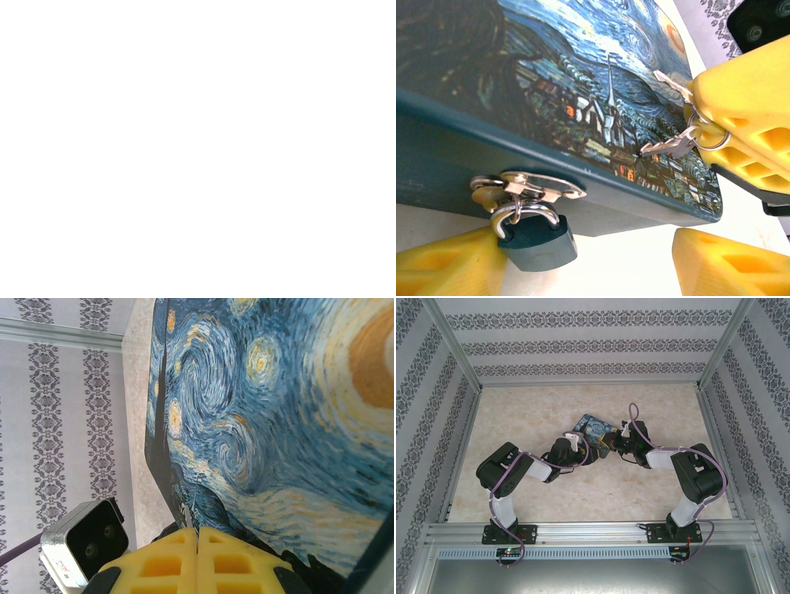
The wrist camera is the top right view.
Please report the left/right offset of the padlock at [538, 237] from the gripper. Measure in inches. Left by 0.7 inches.
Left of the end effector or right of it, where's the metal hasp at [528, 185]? Left.
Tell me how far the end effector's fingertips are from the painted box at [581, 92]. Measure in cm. Approx. 5.7 centimetres.
